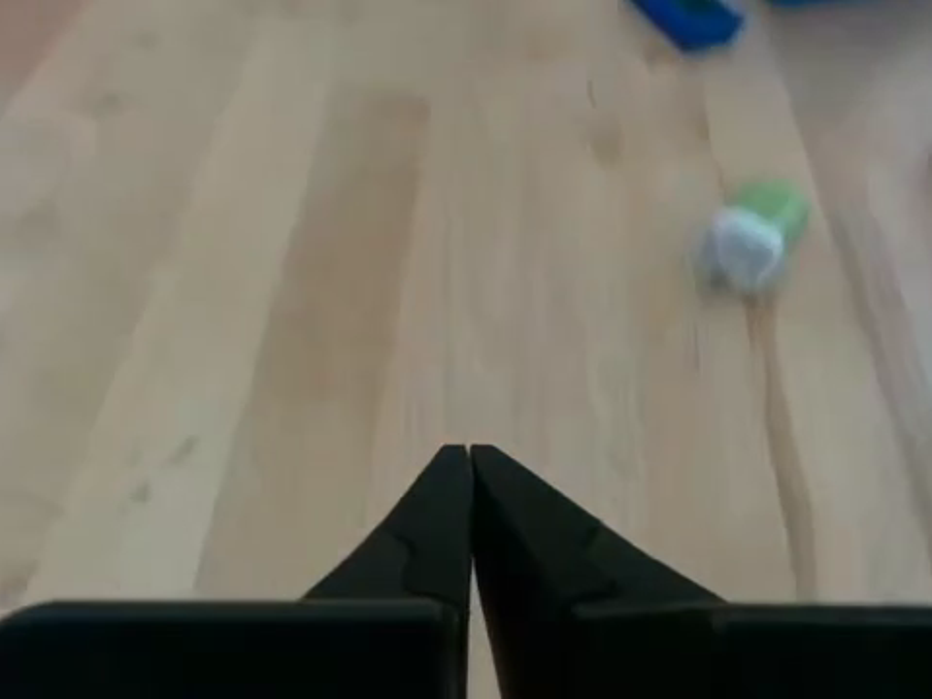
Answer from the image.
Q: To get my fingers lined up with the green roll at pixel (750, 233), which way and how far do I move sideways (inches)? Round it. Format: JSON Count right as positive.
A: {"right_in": 5}
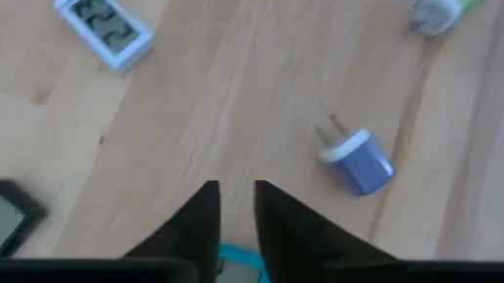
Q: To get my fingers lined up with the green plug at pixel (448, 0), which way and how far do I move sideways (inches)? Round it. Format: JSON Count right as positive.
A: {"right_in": 6}
